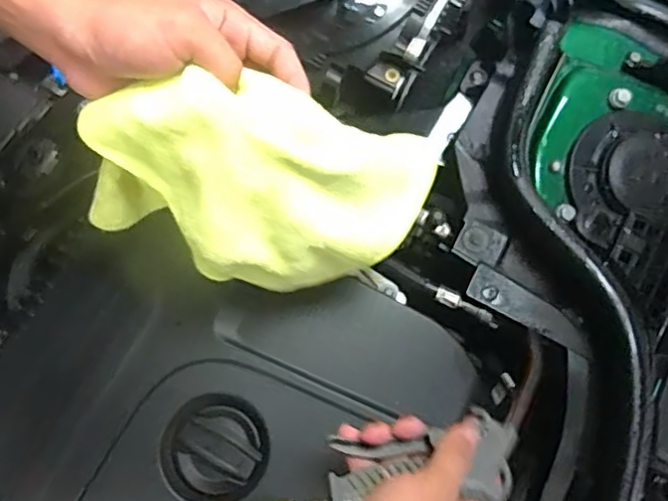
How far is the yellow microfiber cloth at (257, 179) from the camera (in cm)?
39.6
